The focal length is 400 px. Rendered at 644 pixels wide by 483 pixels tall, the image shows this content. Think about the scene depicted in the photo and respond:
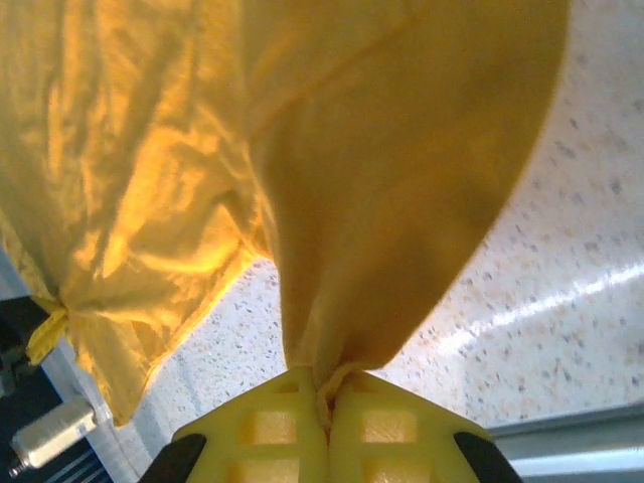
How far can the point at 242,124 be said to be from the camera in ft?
0.648

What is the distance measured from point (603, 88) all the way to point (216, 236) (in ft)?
0.647

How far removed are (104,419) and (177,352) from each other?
1.037 ft

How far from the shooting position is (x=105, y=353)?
0.434m

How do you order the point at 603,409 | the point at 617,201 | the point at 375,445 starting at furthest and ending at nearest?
the point at 603,409 > the point at 617,201 > the point at 375,445

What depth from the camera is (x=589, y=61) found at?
113 mm

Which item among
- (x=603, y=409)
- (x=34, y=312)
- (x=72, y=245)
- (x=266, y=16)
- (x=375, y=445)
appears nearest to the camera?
(x=375, y=445)

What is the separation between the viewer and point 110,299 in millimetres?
363

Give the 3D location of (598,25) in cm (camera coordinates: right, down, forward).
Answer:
(7.7, -6.1, 10.9)

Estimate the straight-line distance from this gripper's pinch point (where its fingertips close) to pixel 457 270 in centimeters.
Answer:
8.8

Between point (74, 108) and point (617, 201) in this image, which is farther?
point (74, 108)

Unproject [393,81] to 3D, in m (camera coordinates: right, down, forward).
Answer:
(0.026, -0.062, 0.147)

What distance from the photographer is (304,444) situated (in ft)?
0.201

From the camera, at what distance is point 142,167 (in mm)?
258

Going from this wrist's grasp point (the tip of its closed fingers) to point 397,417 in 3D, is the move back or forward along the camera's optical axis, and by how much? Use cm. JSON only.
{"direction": "back", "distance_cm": 2.2}

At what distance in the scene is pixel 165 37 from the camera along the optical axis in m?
0.210

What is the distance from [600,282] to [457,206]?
5.3cm

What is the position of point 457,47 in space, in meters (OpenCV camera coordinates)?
(0.045, -0.066, 0.131)

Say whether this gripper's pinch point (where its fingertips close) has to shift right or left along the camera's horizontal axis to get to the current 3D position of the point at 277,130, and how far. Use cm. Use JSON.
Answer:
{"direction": "left", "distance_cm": 2.3}

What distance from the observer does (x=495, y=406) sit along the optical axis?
0.171m

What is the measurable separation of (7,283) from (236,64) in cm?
60.2

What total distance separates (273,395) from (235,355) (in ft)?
0.713

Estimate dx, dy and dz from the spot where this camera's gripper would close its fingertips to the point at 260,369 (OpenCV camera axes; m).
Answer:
(-0.045, 0.050, 0.176)

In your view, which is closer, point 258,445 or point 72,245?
point 258,445

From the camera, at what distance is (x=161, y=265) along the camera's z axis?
289mm

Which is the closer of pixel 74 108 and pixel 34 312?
pixel 74 108
